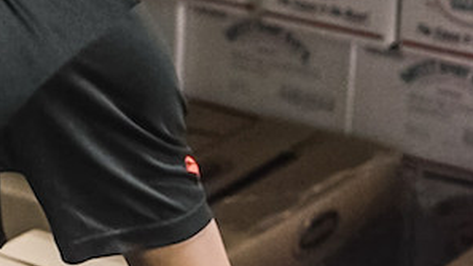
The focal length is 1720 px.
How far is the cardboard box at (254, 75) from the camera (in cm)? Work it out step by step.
Opposite edges: (176, 48), (351, 86)
Real size: about 36.3 cm
Apparent size = sqrt((351 - 176)^2 + (86 - 48)^2) = 179 px
Distance from the camera = focal length * real size / apparent size = 1720 * 36.3 / 179 = 348.8 cm
